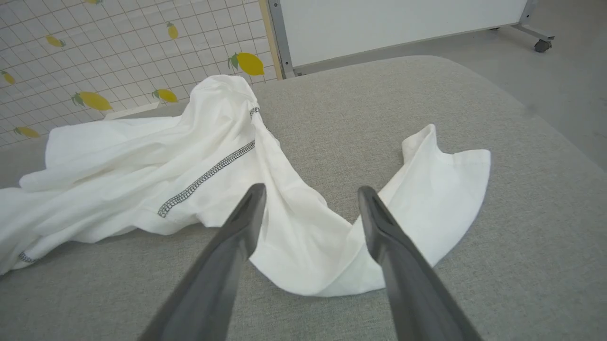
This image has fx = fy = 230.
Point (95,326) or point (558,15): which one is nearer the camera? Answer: point (95,326)
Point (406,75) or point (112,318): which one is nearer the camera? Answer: point (112,318)
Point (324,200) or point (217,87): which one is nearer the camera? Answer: point (324,200)
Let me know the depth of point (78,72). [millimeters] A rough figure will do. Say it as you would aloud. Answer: seven hundred forty-two millimetres
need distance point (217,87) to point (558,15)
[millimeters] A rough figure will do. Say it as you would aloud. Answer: one thousand nine hundred twenty-seven millimetres
